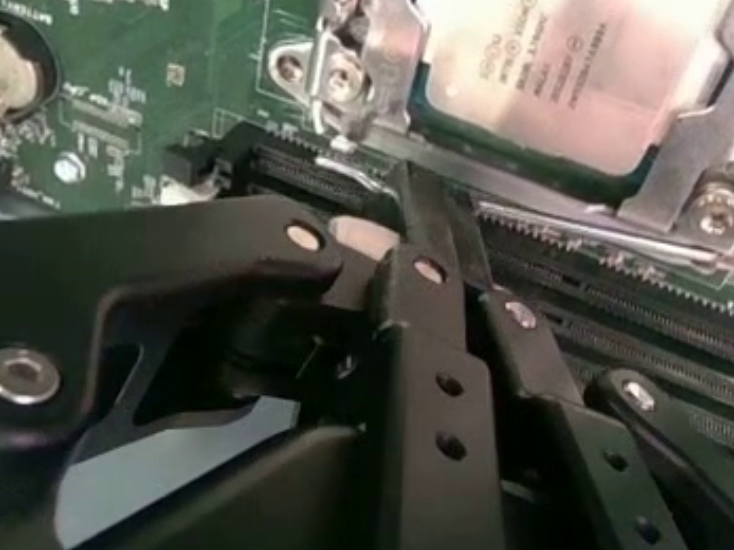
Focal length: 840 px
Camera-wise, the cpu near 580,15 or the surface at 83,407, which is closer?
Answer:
surface at 83,407
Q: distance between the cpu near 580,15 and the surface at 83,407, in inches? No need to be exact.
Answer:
4
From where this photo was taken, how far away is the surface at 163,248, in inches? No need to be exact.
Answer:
4
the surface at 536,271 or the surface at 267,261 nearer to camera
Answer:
surface at 267,261
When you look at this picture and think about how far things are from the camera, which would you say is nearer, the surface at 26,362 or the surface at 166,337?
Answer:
surface at 26,362
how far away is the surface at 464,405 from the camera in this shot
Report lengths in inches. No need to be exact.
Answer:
4
